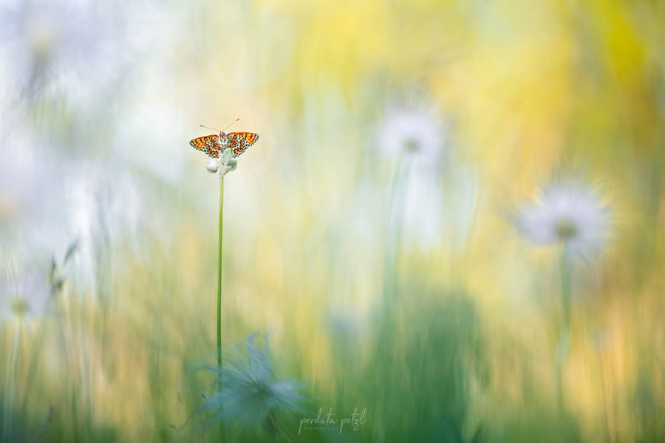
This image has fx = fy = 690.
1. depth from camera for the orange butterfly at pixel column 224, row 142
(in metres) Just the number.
0.368
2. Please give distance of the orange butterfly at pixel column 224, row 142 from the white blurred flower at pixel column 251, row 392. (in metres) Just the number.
0.131
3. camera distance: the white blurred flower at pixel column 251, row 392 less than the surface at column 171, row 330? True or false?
true
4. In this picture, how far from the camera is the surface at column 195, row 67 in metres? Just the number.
0.531
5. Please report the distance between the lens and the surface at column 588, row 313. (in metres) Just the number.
0.530
